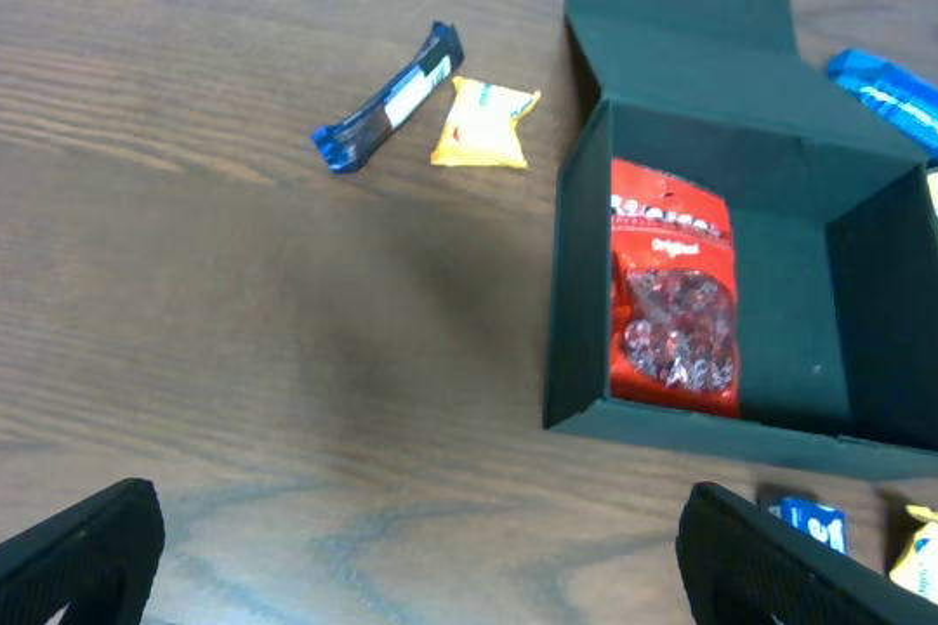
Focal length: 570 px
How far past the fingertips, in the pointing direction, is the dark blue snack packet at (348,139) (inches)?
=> 12 in ahead.
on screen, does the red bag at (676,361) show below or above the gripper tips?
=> The red bag at (676,361) appears above the gripper tips in the picture.
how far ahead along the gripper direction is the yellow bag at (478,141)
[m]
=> Approximately 0.31 m.
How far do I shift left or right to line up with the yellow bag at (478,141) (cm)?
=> For the yellow bag at (478,141): 4 cm right.
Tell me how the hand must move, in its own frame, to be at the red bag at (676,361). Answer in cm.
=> It's 14 cm right, 9 cm down and 20 cm forward in the gripper's frame.
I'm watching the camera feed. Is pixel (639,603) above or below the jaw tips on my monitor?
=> In the frame, pixel (639,603) is below the jaw tips.
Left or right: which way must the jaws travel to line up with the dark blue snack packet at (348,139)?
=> I'm going with left.
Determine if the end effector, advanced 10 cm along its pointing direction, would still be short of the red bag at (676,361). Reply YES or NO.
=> YES
